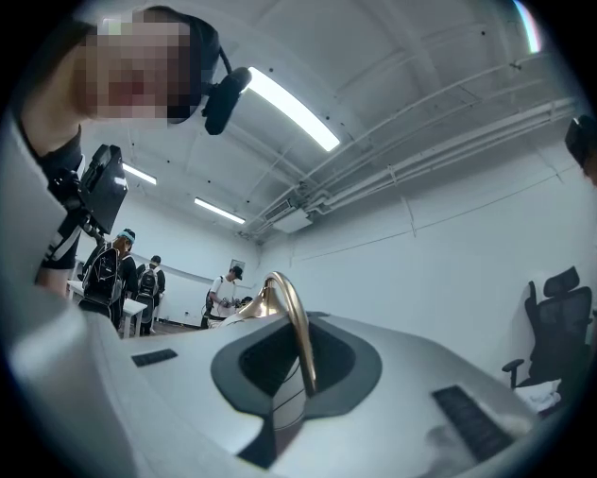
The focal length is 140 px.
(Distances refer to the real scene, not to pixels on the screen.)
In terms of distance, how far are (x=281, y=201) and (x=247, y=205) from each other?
2.854ft

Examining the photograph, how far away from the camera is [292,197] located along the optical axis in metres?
2.590

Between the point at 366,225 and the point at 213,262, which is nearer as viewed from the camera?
the point at 366,225

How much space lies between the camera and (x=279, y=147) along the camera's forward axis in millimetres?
2036

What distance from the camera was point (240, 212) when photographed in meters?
3.426

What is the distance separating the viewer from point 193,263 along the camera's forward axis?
3.088 metres

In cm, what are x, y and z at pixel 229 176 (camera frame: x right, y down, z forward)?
(-133.6, -120.5, 246.3)

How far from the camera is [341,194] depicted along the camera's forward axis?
6.110 ft

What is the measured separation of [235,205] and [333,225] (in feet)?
7.599

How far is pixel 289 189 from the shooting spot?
208.0 centimetres

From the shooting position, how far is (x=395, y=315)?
4.290ft

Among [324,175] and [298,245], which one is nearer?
[324,175]

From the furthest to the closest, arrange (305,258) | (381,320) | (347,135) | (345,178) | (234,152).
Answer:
(305,258) → (345,178) → (234,152) → (347,135) → (381,320)

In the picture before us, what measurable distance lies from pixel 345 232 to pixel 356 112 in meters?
1.761

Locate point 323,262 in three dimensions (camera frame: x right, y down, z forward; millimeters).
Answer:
(430, 399, 2407)

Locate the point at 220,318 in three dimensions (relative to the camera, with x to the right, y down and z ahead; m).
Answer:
(-1.161, 1.185, 1.816)

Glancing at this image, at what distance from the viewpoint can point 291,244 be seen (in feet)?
10.771

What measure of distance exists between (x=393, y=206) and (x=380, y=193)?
34.9 centimetres

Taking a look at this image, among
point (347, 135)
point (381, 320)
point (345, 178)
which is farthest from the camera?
point (345, 178)

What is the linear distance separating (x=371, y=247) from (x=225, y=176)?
2.836m

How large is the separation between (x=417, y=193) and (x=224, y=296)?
124.62 inches

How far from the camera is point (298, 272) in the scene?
2.809 meters

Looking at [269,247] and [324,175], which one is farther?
[269,247]
